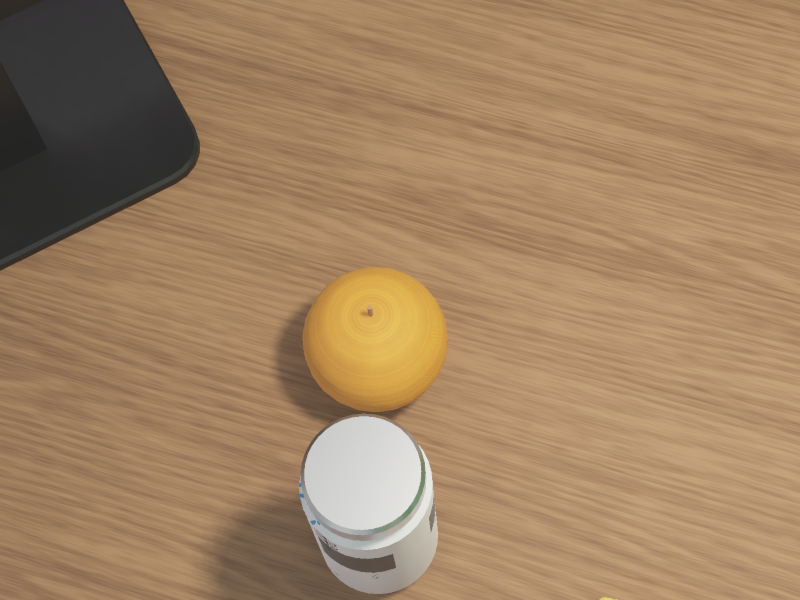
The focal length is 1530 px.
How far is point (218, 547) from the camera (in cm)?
81.8
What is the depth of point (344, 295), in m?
0.796
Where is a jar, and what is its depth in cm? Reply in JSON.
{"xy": [370, 502], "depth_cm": 69.4}
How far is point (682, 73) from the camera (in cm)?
91.4
